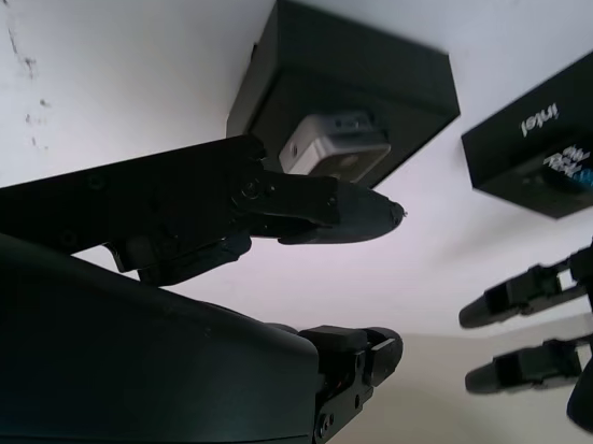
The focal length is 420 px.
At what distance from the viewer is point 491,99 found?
0.790ft

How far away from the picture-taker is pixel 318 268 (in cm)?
45.6

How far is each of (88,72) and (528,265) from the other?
0.463 m

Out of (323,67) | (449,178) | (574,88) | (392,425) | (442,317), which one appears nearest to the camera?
(323,67)

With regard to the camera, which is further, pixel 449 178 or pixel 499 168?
pixel 449 178

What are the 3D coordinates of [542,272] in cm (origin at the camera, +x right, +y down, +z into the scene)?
(18.5, 3.8, 31.7)

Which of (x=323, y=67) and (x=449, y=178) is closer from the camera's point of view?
(x=323, y=67)

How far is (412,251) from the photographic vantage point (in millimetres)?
423

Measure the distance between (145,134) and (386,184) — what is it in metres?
0.169

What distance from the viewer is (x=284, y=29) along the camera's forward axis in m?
0.172

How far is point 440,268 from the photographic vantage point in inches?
18.33

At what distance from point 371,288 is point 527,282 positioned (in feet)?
0.721

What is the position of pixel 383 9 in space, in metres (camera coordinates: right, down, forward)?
(0.038, -0.094, 0.189)

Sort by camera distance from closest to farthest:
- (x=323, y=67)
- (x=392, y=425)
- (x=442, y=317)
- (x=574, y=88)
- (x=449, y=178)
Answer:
(x=323, y=67) < (x=574, y=88) < (x=449, y=178) < (x=442, y=317) < (x=392, y=425)

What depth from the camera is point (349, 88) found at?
0.578 feet

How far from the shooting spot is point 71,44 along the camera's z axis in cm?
19.9

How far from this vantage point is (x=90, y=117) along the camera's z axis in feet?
0.790

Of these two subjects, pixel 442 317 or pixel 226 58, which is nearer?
pixel 226 58

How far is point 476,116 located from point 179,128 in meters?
0.176

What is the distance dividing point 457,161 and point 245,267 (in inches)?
9.55

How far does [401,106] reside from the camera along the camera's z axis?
18.7 cm

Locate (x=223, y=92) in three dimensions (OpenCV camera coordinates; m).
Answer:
(-0.039, -0.069, 0.228)

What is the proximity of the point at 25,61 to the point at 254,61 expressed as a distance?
114mm
